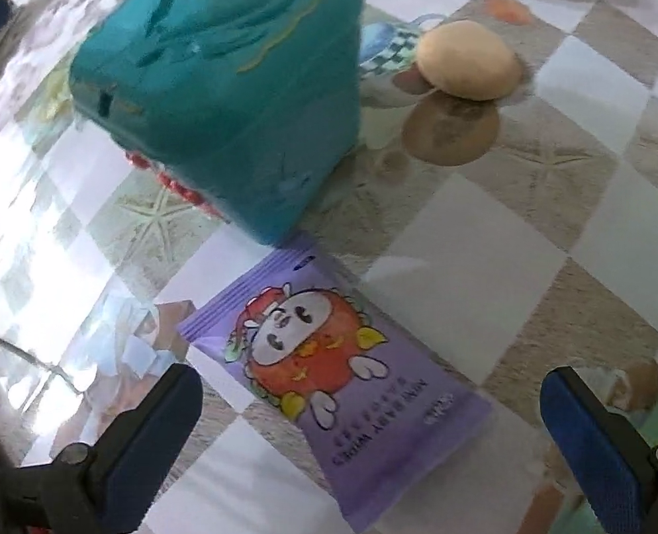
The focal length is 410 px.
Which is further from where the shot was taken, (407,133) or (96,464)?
(407,133)

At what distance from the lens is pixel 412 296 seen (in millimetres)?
154

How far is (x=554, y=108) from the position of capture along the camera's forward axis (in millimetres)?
171

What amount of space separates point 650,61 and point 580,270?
16.6cm

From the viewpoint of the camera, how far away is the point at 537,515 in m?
0.122

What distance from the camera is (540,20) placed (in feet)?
0.623

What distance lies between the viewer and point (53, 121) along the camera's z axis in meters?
0.198

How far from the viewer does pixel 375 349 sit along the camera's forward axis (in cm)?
13.4

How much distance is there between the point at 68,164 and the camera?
0.193m

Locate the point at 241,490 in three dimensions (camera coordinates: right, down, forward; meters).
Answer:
(-0.035, 0.086, 0.138)

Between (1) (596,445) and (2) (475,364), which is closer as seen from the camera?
(1) (596,445)

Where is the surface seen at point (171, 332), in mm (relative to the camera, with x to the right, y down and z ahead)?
(-66, 28, 161)

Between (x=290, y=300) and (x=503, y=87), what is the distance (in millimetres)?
138

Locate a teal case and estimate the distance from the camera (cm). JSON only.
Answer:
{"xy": [228, 77], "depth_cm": 8.6}

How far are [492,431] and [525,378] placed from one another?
0.024 m

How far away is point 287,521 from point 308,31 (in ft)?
0.531

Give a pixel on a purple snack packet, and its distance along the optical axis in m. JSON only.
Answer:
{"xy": [337, 381], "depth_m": 0.128}

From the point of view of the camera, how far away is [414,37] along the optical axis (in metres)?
0.192

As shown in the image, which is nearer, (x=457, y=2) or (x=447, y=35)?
(x=447, y=35)
